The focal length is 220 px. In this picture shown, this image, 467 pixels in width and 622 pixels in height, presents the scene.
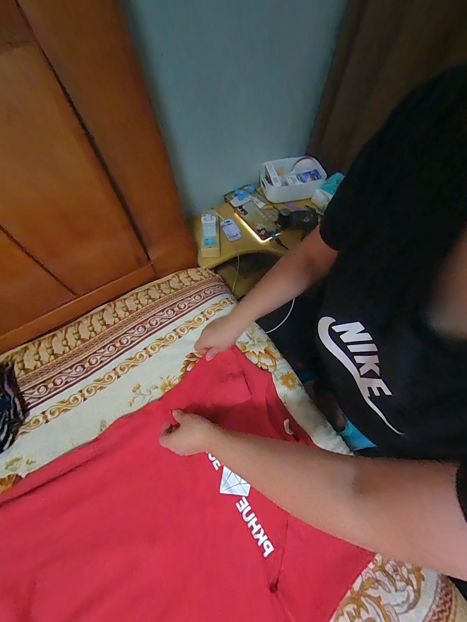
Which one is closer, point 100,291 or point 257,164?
point 100,291

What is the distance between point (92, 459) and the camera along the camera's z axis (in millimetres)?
406

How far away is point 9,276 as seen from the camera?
1.443 feet

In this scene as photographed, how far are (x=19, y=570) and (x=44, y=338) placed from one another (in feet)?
1.271

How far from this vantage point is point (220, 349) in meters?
0.466

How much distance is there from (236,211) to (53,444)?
0.751 metres

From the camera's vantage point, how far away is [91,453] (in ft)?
1.336

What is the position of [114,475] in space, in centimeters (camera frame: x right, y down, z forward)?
(-21.4, 29.6, 40.3)

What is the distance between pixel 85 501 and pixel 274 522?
322 mm

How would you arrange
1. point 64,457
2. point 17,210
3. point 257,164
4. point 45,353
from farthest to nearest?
point 257,164, point 45,353, point 64,457, point 17,210

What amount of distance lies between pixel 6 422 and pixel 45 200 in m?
0.398

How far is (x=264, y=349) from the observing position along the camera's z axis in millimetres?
511

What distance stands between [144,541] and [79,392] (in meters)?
0.286

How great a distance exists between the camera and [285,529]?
363 mm

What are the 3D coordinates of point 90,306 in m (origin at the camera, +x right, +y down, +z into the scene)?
(-0.341, -0.010, 0.534)

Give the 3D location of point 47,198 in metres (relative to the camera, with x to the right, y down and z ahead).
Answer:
(-0.301, -0.182, 0.362)

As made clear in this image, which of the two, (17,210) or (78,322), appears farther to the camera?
(78,322)

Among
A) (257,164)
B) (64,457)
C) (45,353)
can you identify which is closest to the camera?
(64,457)

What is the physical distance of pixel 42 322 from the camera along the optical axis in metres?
0.487

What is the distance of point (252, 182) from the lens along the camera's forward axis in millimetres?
810

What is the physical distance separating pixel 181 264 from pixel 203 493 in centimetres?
50.6

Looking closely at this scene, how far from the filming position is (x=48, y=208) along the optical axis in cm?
37.5

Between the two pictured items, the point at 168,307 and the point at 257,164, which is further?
the point at 257,164
